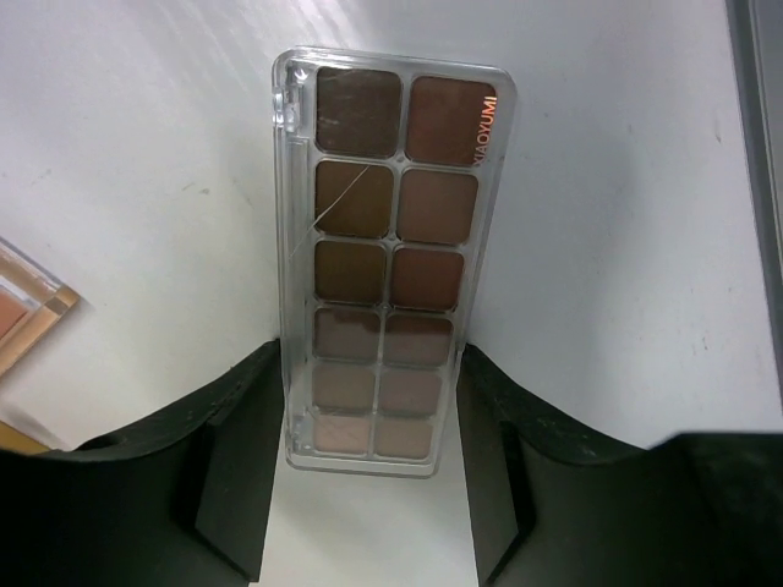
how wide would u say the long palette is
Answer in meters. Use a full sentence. Measured across, the long palette comes to 0.055 metres.
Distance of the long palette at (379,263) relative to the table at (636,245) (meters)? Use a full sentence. The actual distance between the table and the long palette is close to 0.070 metres.
